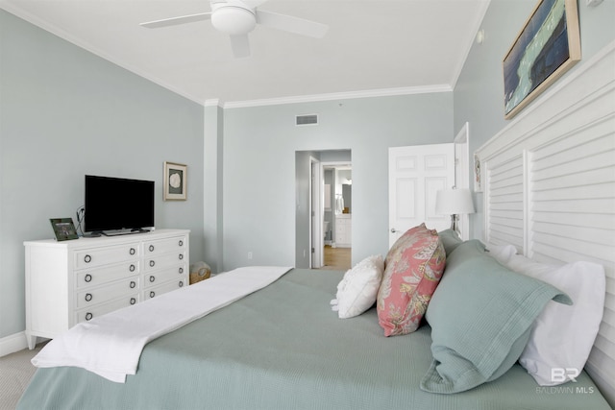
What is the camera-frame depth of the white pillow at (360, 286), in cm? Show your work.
Edges: (372, 255), (346, 318)
Physical span across the view ≈ 33.4 cm
Span in pixels = sqrt((372 - 346)^2 + (318 - 255)^2) = 68 px
Focal length ≈ 330 px
Depth = focal length * physical span / span in pixels = 330 * 33.4 / 68 = 162.1 cm
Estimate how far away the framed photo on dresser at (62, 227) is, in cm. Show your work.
Edges: (60, 217), (68, 240)
Physical span across the view ≈ 20.0 cm
Span in pixels = sqrt((68 - 60)^2 + (240 - 217)^2) = 24 px
Depth = focal length * physical span / span in pixels = 330 * 20.0 / 24 = 275.0 cm
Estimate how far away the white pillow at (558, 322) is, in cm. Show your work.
Edges: (553, 265), (553, 385)
Physical span across the view ≈ 34.7 cm
Span in pixels = 385 - 265 = 120 px
Depth = focal length * physical span / span in pixels = 330 * 34.7 / 120 = 95.4 cm
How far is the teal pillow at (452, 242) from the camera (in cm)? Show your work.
Edges: (439, 232), (448, 255)
Physical span across the view ≈ 15.3 cm
Span in pixels = sqrt((448 - 439)^2 + (255 - 232)^2) = 25 px
Depth = focal length * physical span / span in pixels = 330 * 15.3 / 25 = 202.0 cm
